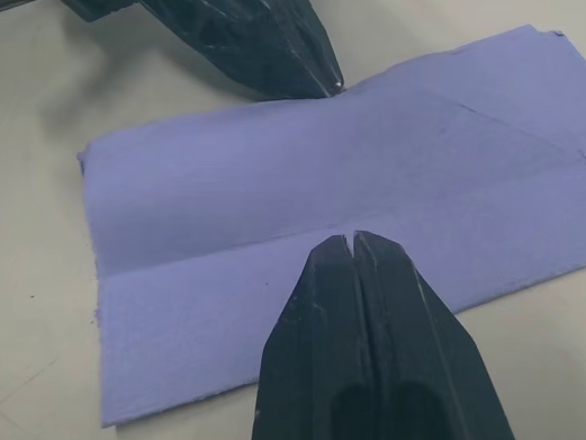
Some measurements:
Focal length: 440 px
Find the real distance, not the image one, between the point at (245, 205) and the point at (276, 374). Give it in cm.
About 5.0 cm apart.

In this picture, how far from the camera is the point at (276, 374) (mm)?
That's 62 mm.

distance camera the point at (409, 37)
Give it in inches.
About 5.6 in from the camera.

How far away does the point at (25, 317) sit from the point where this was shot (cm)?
Its depth is about 10.4 cm.

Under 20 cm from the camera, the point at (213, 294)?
yes

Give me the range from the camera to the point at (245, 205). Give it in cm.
That's 10.5 cm.

